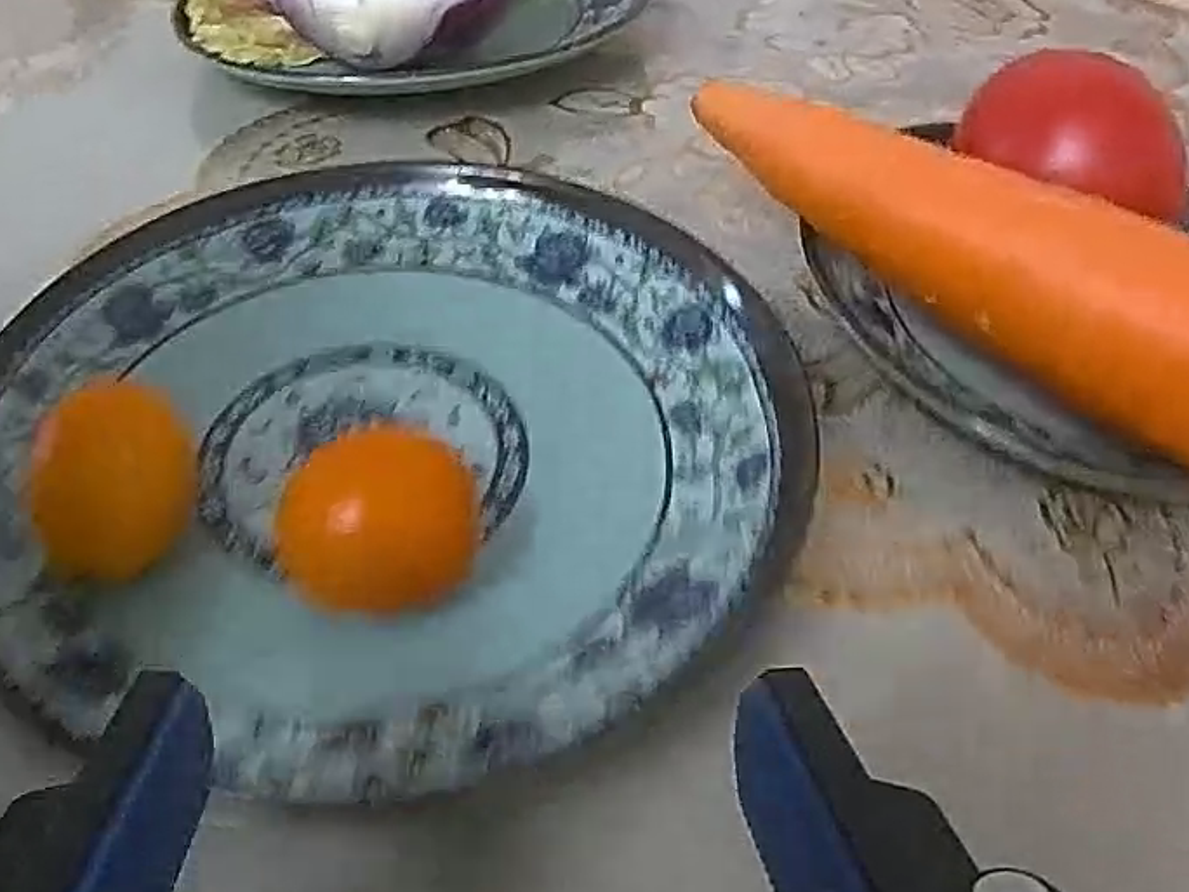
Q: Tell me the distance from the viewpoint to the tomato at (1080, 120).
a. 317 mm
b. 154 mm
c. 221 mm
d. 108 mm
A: c.
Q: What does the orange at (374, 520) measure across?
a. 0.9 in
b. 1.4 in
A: b.
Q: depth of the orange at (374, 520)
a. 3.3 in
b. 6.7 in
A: b.
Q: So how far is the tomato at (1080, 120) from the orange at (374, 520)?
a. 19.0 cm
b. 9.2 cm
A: a.
